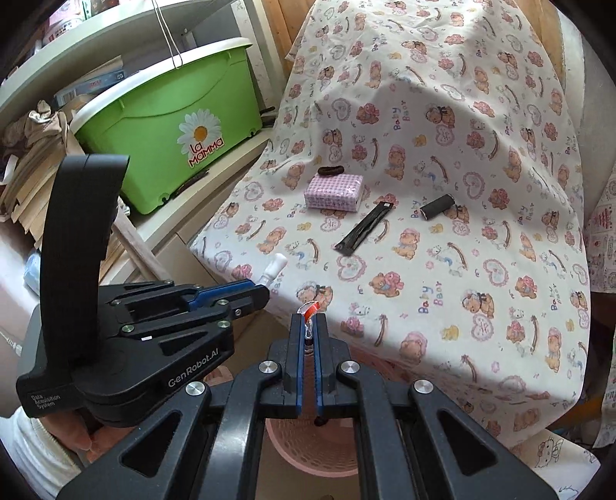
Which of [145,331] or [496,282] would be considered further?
[496,282]

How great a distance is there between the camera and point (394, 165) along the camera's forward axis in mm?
285

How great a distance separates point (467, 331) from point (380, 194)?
217 millimetres

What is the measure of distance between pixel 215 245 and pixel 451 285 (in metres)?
0.306

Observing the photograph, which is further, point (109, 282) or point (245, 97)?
point (245, 97)

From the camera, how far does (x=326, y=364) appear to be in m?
0.079

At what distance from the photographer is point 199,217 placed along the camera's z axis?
452mm

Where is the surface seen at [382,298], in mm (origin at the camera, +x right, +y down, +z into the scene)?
(72, 38, 218)

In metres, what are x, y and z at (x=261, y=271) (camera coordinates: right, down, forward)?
(-0.054, 0.014, 0.273)

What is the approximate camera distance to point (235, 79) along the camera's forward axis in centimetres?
41.5

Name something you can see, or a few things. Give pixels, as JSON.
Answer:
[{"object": "tube", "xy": [276, 267]}, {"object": "crumpled red-and-clear wrapper", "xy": [310, 307]}]

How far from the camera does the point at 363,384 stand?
67 mm

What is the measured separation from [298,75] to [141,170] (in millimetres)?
355

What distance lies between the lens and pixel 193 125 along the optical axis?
0.393 metres

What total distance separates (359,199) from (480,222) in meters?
0.168

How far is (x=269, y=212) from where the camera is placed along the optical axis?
0.347 m

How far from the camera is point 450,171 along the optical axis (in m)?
0.253

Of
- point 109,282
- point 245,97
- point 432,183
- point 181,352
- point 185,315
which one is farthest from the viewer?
point 245,97
